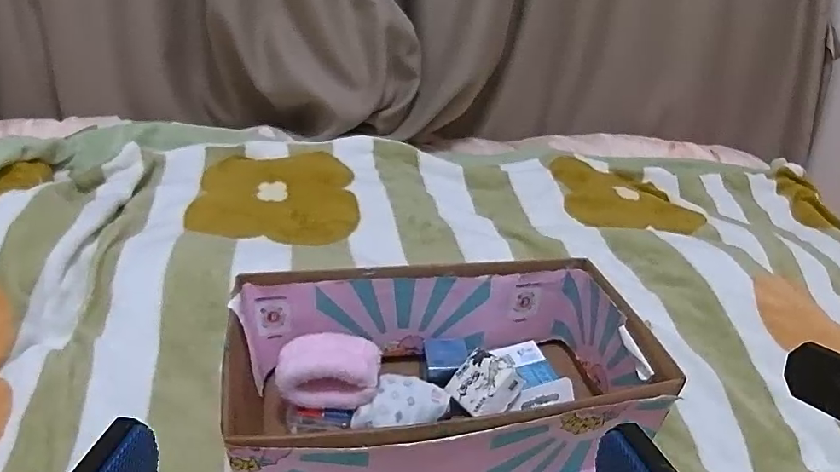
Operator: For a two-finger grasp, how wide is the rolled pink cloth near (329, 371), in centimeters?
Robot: 8.3 cm
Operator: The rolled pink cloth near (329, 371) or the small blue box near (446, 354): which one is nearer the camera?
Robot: the rolled pink cloth
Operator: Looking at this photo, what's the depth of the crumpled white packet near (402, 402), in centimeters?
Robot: 41.3 cm
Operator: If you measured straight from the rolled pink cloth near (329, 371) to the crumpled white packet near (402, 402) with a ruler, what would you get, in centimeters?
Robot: 6.4 cm
